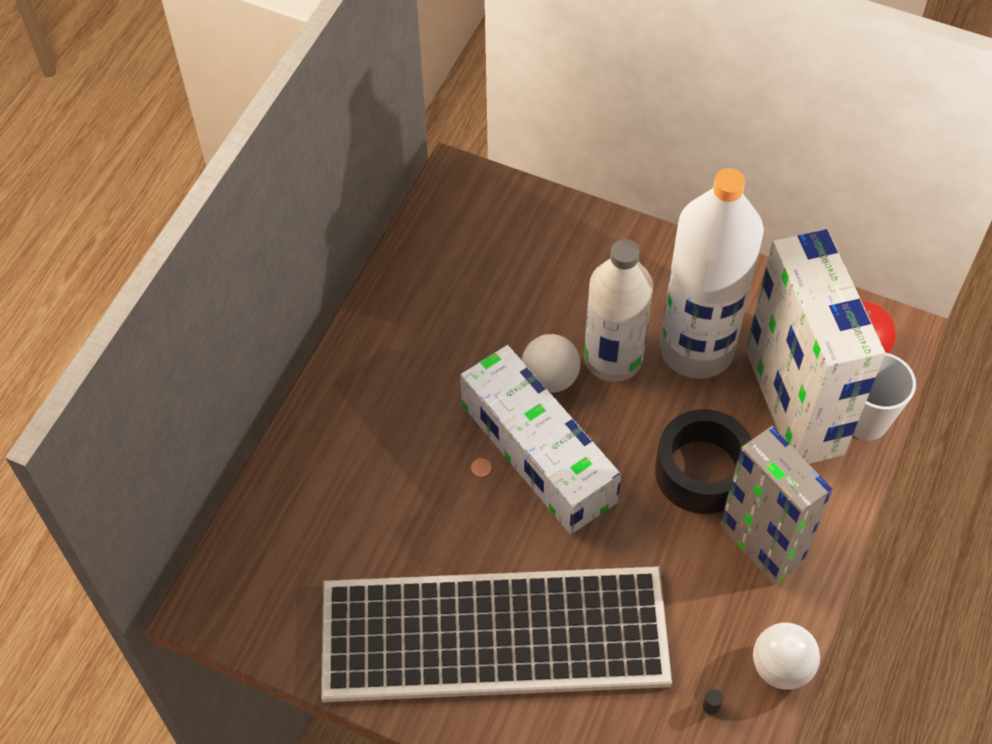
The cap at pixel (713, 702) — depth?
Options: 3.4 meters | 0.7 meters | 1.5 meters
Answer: 1.5 meters
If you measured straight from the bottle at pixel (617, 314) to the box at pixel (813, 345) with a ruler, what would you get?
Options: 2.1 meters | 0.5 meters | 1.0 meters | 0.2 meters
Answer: 0.2 meters
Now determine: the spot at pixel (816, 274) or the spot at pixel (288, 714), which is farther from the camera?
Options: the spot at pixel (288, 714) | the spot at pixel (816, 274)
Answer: the spot at pixel (288, 714)
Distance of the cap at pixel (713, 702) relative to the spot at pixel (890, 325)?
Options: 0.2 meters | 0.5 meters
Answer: 0.5 meters
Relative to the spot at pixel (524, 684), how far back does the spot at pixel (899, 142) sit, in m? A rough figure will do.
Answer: 0.3 meters
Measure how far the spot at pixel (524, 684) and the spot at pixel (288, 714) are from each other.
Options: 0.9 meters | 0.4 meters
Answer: 0.9 meters
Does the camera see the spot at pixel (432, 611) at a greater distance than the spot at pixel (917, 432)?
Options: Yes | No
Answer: No
